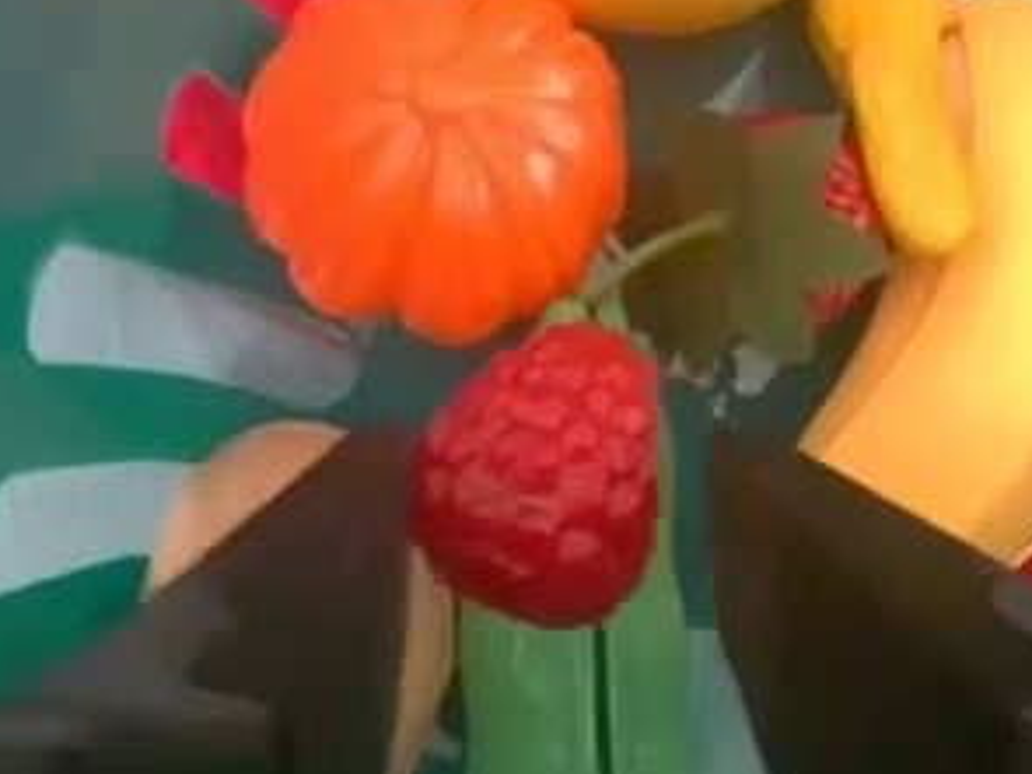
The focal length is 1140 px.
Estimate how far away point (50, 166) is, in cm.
11.8
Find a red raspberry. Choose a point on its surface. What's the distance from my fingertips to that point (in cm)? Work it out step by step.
Where the fingertips would meet: at (543, 496), depth ≈ 10.9 cm
Red raspberry: at (536, 467), depth ≈ 9.8 cm
Ahead = object depth − fingertip depth = 9.8 − 10.9 = -1.1 cm
Right of the fingertips ≈ -0.2 cm
Down from the fingertips ≈ -0.4 cm
Total distance = √(ahead² + right² + down²) = √((-1.1)² + (-0.2)² + (-0.4)²) = 1.2 cm
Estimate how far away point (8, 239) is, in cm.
11.4
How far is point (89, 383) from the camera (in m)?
0.140
